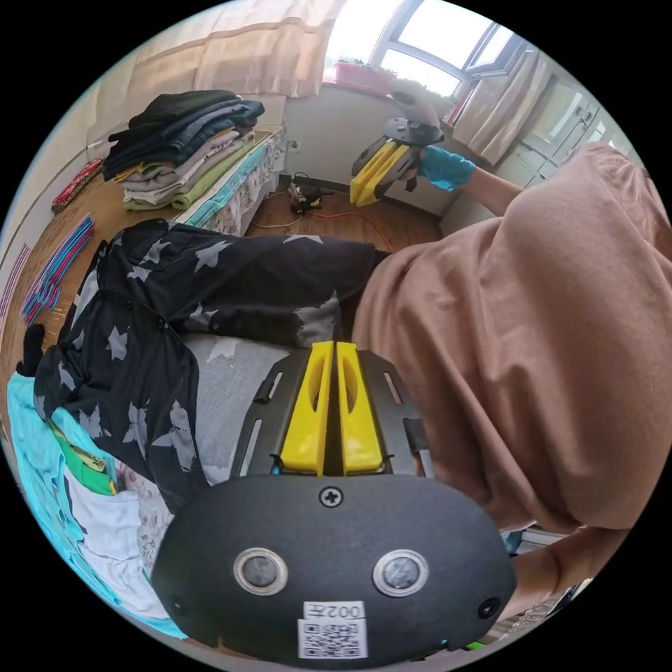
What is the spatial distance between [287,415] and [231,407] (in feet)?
0.57

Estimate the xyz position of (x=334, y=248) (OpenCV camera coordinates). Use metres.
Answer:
(-0.005, -0.139, 0.277)

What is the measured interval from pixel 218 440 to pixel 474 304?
278 mm

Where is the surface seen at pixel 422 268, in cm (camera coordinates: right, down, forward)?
(9.0, -7.8, 19.2)

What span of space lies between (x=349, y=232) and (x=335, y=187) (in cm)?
59.2

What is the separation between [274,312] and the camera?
24.9 centimetres

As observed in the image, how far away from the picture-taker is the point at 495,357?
105 mm

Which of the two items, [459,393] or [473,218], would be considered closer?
[459,393]

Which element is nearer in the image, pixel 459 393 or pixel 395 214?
pixel 459 393

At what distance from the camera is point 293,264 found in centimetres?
25.9

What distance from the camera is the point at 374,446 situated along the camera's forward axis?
6.5 centimetres

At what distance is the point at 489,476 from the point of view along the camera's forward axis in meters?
0.09

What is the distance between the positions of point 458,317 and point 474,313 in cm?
1.5

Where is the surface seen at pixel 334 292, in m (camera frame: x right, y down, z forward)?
(-0.005, -0.063, 0.250)

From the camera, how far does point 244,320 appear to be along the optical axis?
253 mm

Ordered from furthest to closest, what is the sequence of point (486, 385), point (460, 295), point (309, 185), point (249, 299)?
1. point (309, 185)
2. point (249, 299)
3. point (460, 295)
4. point (486, 385)

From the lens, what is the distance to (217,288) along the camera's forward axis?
267mm

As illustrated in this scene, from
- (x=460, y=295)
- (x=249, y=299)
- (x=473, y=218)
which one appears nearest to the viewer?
(x=460, y=295)

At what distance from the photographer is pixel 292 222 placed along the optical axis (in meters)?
1.24

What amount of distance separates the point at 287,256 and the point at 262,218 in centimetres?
129.9

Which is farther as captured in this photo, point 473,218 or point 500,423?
point 473,218

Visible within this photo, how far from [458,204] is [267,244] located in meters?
1.99

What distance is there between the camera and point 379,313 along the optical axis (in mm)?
199
